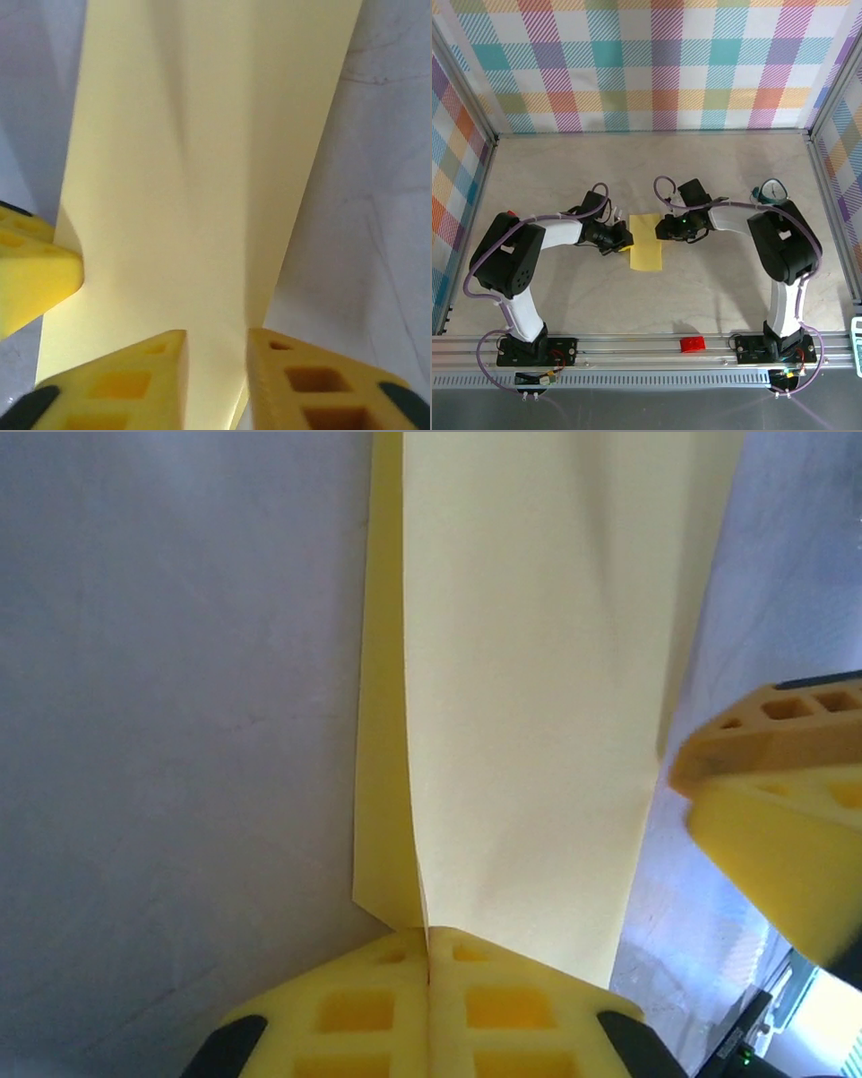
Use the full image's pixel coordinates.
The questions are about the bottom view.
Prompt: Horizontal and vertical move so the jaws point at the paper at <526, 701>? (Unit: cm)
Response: Move 1.8 centimetres right and 3.9 centimetres up to align with the paper at <526, 701>.

